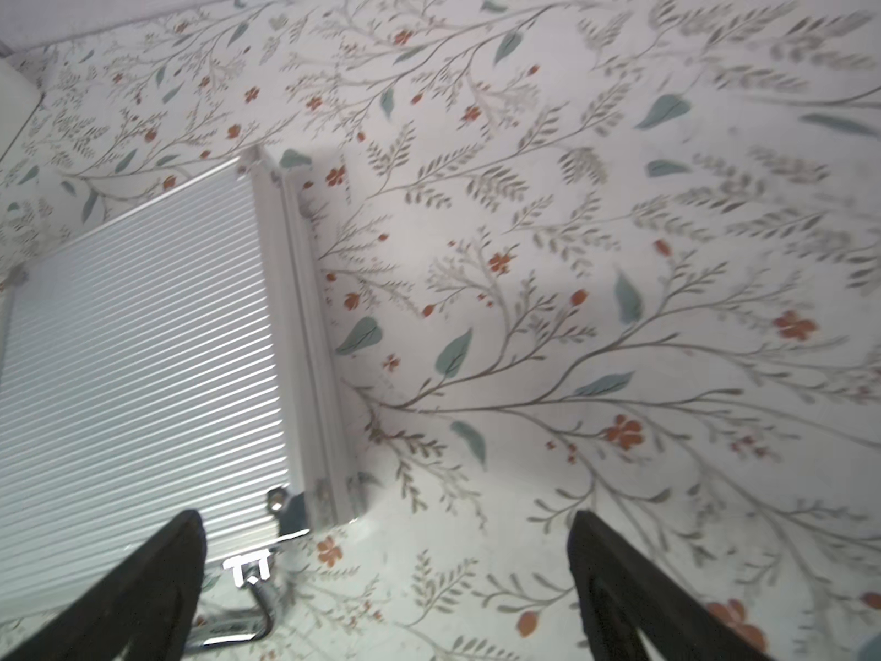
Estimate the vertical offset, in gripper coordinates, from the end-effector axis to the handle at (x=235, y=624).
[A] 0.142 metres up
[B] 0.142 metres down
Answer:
B
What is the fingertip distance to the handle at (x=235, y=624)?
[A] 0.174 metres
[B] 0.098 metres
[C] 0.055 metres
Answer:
A
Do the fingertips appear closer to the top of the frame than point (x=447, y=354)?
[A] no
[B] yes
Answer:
A
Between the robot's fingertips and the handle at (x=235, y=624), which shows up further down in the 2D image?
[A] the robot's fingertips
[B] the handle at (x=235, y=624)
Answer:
B
